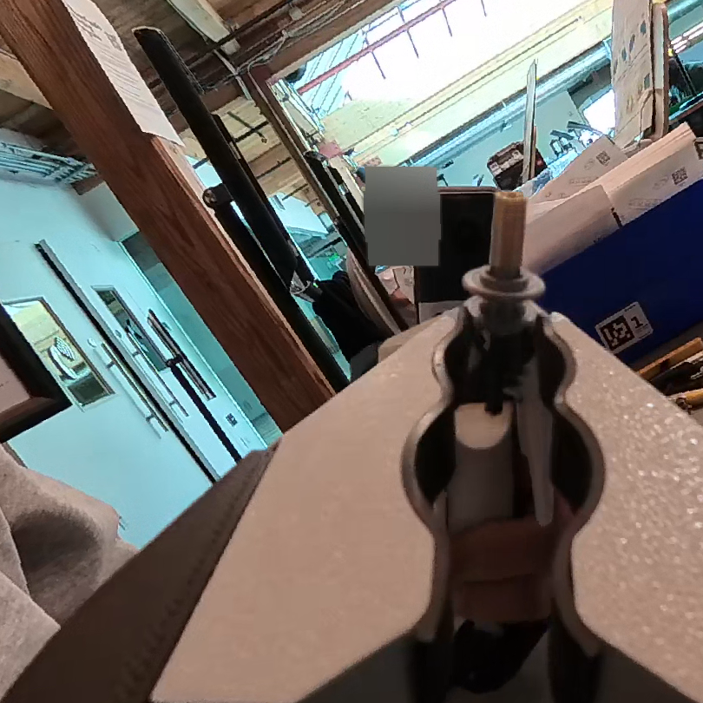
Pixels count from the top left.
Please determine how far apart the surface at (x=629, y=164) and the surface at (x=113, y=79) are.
1.728 m
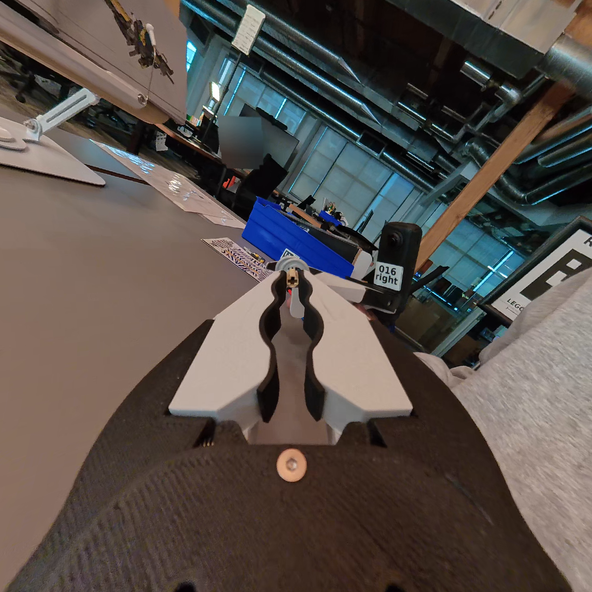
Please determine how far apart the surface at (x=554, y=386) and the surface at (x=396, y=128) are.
5.738 m
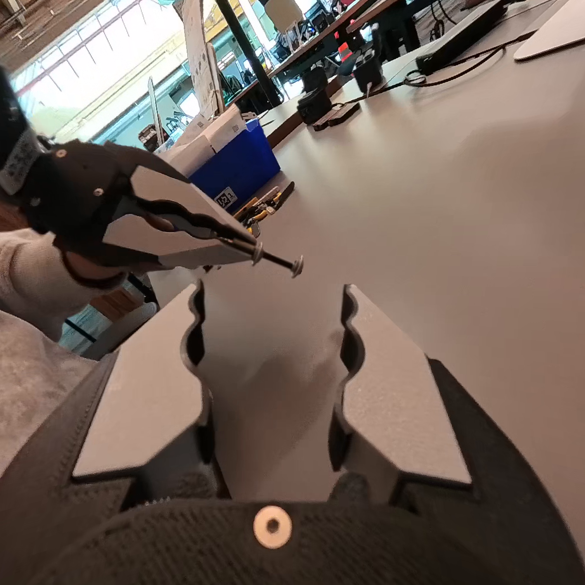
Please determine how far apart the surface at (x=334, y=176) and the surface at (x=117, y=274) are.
0.325 m
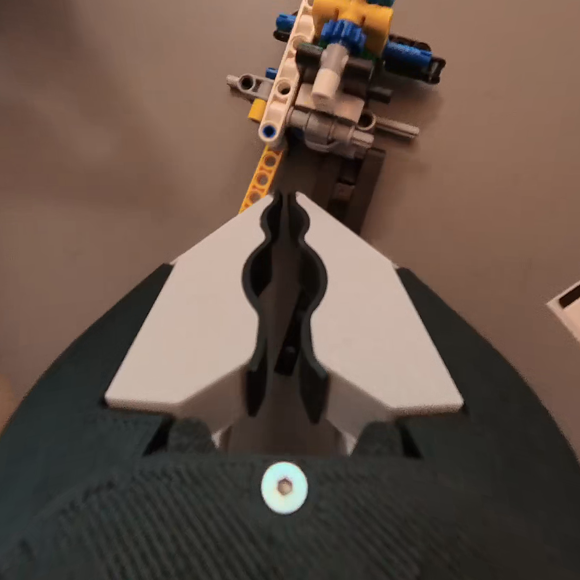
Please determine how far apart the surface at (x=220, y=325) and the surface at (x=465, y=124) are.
0.140 m
